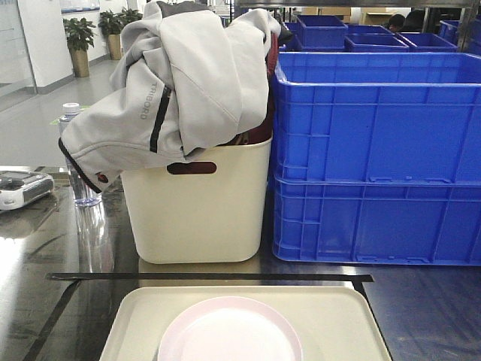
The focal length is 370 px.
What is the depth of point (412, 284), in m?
0.63
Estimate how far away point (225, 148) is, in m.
0.56
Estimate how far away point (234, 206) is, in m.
0.61
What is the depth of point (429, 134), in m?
0.57
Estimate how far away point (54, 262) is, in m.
0.68
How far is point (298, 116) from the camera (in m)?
0.56
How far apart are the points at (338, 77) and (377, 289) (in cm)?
46.4
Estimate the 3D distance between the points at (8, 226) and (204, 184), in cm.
48.9
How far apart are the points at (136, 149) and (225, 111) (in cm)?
12.2
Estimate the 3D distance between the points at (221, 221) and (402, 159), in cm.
30.9
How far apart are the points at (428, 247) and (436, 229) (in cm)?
3.8
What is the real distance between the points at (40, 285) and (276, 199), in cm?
42.9
